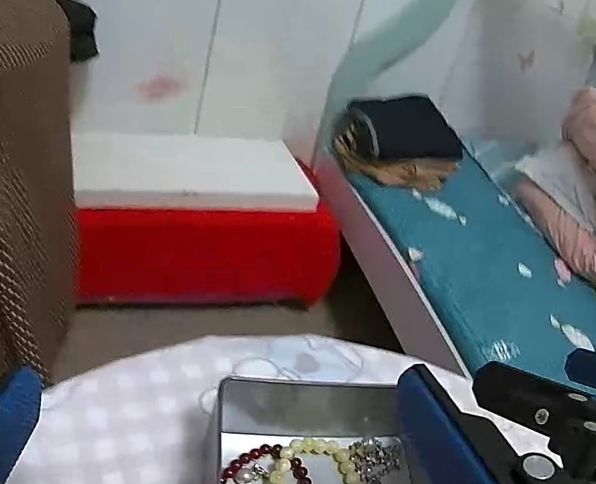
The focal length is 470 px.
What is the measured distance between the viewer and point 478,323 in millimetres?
892

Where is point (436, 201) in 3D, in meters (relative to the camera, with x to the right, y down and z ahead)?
(0.382, -0.109, 1.243)

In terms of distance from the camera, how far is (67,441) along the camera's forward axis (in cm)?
24.7

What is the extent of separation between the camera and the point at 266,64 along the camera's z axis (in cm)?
123.6

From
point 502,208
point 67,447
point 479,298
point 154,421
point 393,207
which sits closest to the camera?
point 67,447

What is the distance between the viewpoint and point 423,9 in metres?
1.24

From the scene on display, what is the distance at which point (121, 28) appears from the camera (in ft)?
3.42

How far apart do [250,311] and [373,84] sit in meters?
0.77

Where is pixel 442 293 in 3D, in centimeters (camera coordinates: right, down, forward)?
(30.6, 10.6, 94.7)

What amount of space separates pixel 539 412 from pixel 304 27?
1.24 metres

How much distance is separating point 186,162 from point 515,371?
1.10m

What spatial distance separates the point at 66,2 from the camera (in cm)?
79.1

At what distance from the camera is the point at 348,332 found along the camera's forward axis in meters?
1.36

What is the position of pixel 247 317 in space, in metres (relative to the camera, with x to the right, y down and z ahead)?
(-0.142, 0.214, 1.309)

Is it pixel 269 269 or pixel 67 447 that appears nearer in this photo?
pixel 67 447

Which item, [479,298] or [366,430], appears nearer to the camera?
[366,430]

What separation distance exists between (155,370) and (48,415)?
0.274 feet

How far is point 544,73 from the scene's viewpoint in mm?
1522

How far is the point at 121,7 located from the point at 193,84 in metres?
0.29

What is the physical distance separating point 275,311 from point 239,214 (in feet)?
1.21

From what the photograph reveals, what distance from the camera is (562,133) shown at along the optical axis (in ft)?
4.46

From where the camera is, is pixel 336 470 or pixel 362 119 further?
pixel 362 119

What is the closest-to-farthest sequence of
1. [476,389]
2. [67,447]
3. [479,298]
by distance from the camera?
[476,389] < [67,447] < [479,298]
